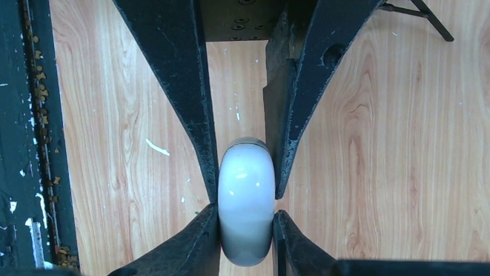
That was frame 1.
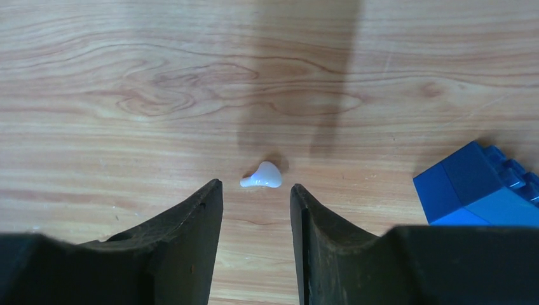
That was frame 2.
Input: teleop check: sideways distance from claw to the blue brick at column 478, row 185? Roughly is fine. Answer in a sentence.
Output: It comes to 11 centimetres to the right.
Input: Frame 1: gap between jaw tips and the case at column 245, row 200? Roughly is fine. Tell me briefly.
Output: 3 centimetres.
